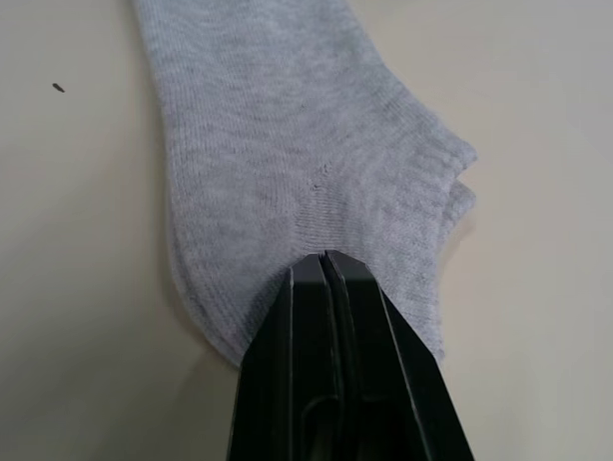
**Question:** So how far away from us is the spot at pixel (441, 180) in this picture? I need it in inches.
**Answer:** It's 4.3 in away.

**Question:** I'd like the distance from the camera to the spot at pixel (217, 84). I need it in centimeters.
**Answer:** Roughly 11.2 cm from the viewpoint.

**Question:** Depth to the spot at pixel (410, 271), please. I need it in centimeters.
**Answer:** 10.1 cm, roughly.

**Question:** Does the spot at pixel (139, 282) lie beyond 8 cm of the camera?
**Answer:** yep

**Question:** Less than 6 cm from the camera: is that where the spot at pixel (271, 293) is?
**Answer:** nope

